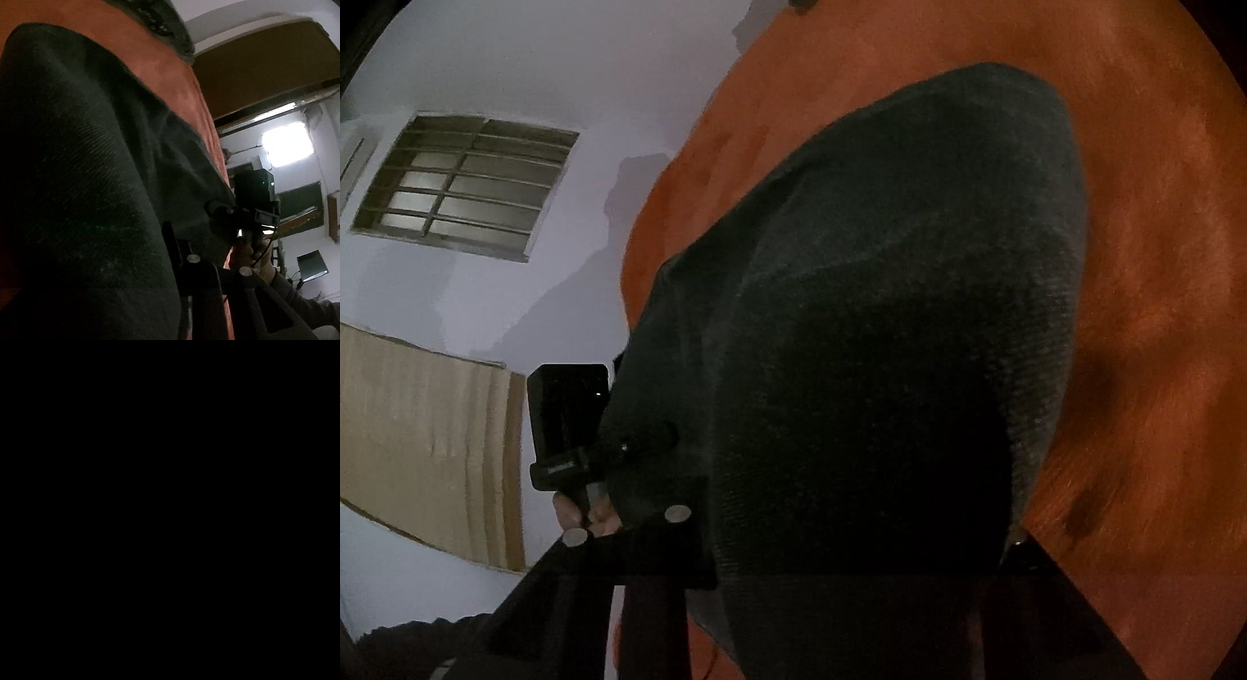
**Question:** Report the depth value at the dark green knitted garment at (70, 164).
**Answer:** 0.058 metres

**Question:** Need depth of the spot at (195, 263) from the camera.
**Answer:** 0.077 metres

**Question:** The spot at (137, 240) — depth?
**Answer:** 0.065 metres

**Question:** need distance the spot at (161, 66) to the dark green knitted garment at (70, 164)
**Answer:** 0.483 metres

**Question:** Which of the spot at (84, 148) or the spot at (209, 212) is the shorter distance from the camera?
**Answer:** the spot at (84, 148)

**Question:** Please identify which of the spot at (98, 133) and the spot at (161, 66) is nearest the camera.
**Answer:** the spot at (98, 133)

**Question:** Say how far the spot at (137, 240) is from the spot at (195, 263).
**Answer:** 0.034 metres

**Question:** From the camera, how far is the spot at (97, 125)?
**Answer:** 0.075 metres

